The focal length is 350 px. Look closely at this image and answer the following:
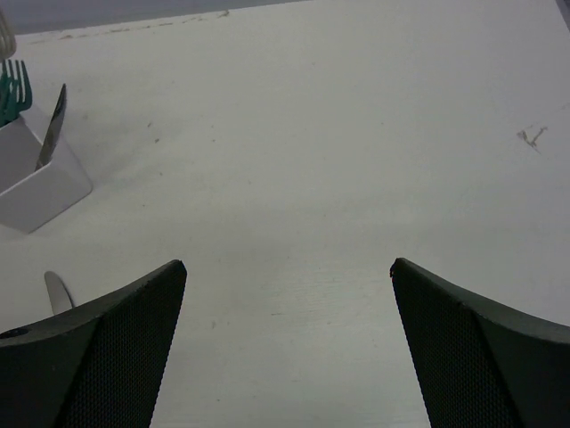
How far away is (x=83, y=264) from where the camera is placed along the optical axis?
377mm

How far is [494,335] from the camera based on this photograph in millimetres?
76

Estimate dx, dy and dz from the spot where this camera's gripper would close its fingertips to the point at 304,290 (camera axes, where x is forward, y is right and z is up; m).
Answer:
(0.203, 0.013, -0.053)

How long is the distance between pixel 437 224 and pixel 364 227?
76mm

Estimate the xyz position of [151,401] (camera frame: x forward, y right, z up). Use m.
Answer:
(0.115, -0.047, -0.060)

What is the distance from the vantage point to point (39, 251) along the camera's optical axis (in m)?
0.39

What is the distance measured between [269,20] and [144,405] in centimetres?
50.0

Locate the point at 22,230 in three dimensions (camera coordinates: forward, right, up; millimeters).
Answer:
(383, -298, -12)

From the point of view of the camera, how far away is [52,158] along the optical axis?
0.34 m

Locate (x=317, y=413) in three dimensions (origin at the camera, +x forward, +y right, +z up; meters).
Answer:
(0.314, 0.023, -0.175)

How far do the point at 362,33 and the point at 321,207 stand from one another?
0.839 ft

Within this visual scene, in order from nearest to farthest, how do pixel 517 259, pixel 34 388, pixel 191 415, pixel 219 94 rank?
pixel 34 388, pixel 191 415, pixel 517 259, pixel 219 94

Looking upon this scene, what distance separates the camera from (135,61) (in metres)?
0.47

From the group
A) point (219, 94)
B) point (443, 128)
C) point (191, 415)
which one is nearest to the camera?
point (191, 415)

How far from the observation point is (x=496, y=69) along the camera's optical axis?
1.411 feet

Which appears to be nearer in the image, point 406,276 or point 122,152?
point 406,276

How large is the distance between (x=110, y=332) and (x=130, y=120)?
41.2cm

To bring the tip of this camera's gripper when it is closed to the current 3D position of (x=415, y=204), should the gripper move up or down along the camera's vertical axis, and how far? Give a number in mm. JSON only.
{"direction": "up", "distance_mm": 34}

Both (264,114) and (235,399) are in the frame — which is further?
(264,114)

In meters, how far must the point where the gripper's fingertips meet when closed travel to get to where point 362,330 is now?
0.22

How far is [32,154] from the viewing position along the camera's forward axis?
37.1 centimetres

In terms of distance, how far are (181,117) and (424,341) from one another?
1.327 ft

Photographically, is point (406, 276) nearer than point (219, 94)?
Yes

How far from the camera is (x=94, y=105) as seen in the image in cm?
45.1

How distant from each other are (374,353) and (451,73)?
1.137 ft

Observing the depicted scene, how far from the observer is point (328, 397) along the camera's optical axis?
12.50 inches

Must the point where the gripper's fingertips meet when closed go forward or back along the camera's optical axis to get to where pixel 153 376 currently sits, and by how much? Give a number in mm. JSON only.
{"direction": "back", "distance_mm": 33}
